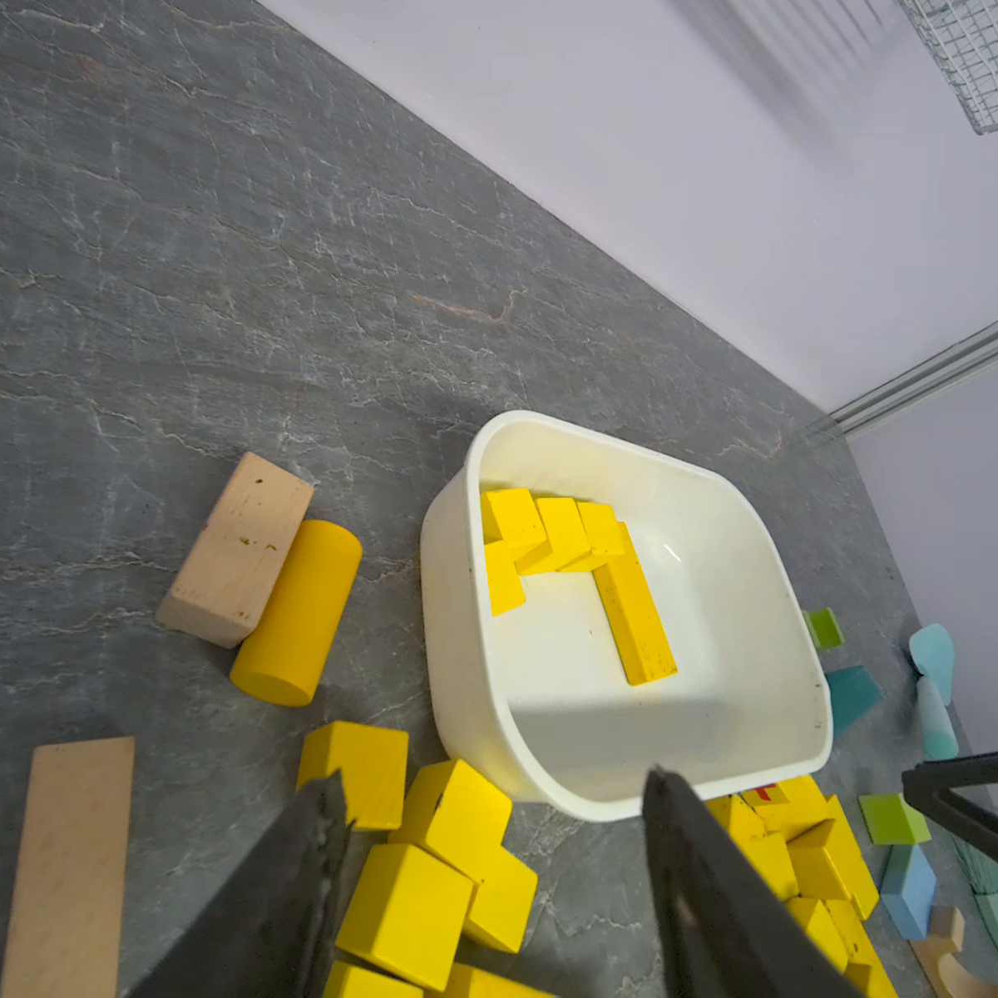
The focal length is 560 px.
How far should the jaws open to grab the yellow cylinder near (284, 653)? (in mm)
26 mm
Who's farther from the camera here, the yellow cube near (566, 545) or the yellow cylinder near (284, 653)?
The yellow cube
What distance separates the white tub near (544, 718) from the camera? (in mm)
282 mm
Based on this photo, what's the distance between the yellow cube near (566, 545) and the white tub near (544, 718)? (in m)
0.08 m
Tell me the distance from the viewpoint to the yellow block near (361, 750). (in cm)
19 cm
